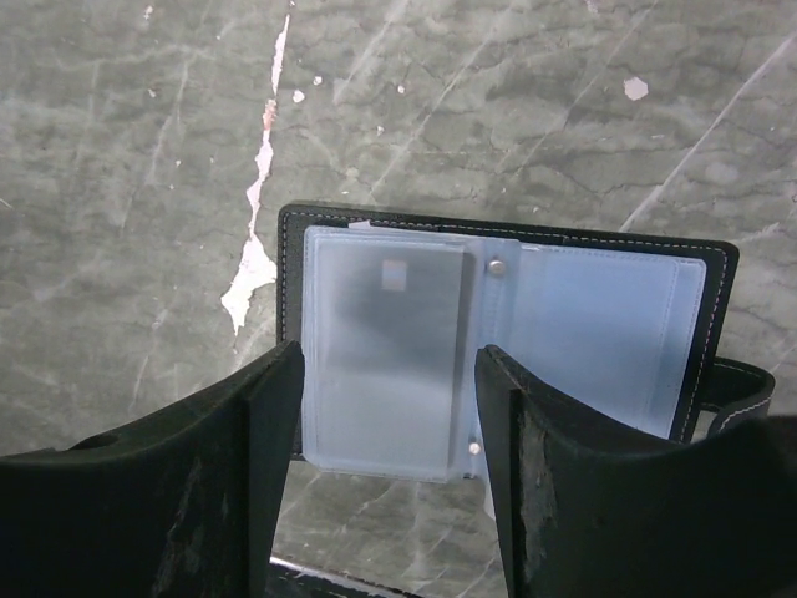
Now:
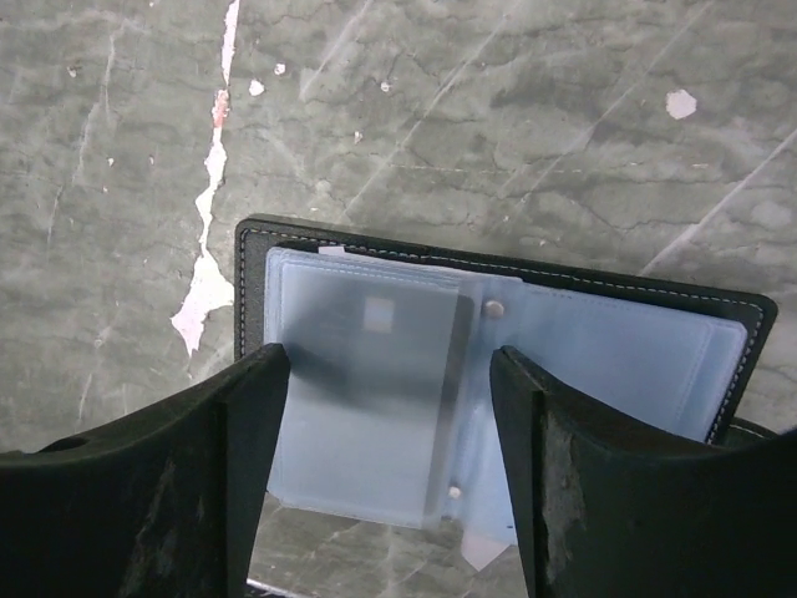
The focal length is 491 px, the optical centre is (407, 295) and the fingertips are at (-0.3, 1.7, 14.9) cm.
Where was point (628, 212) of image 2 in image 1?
[603, 178]
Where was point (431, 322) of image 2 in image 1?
[441, 279]
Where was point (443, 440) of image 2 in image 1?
[458, 395]
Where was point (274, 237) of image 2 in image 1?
[311, 217]
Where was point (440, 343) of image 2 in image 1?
[450, 299]
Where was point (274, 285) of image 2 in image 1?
[310, 259]
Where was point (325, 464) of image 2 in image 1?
[357, 422]
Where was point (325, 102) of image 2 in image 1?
[353, 104]
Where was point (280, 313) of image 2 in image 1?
[314, 284]
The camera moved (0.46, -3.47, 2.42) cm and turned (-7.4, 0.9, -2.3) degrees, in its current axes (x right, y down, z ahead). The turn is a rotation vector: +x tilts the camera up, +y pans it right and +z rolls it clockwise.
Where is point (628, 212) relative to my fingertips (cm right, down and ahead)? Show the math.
In image 1: (603, 178)
Lens distortion: small
With the camera's turn undone = (603, 178) rotated by (7.4, -0.9, 2.3) degrees = (608, 118)
Shift in y = 118 - 212 = -94 px
Pixels from centre = 118 - 295 = -177 px
Depth = (focal length · move down - pixels from centre · move ahead) / shift = (491 · (-3.47) - (-177) · 2.42) / (-94) = (-1703.77 - (-428.34)) / (-94) = -1275.43 / (-94) = 13.6 cm
Right of the camera = (x - centre x) · depth / focal length = (628 - 407) · 13.6 / 491 = 6.1 cm
Down from the camera = (y - centre y) · depth / focal length = (212 - 295) · 13.6 / 491 = -2.3 cm
From the fingertips = (right, down, depth) - fingertips = (6.1, -2.3, 13.6) - (-0.3, 1.7, 14.9) = (6.4, -4.0, -1.3) cm
Between the fingers? no
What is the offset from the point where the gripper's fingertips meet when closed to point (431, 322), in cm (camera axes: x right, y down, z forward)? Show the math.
In image 1: (441, 279)
Lens distortion: small
With the camera's turn undone = (441, 279) rotated by (7.4, -0.9, 2.3) degrees = (436, 216)
Shift in y = 216 - 322 = -106 px
Pixels from centre = 216 - 295 = -79 px
Depth = (focal length · move down - pixels from centre · move ahead) / shift = (491 · (-3.47) - (-79) · 2.42) / (-106) = (-1703.77 - (-191.18)) / (-106) = -1512.59 / (-106) = 14.3 cm
Right of the camera = (x - centre x) · depth / focal length = (431 - 407) · 14.3 / 491 = 0.7 cm
Down from the camera = (y - centre y) · depth / focal length = (322 - 295) · 14.3 / 491 = 0.8 cm
From the fingertips = (right, down, depth) - fingertips = (0.7, 0.8, 14.3) - (-0.3, 1.7, 14.9) = (1.0, -0.9, -0.6) cm
Between the fingers? maybe
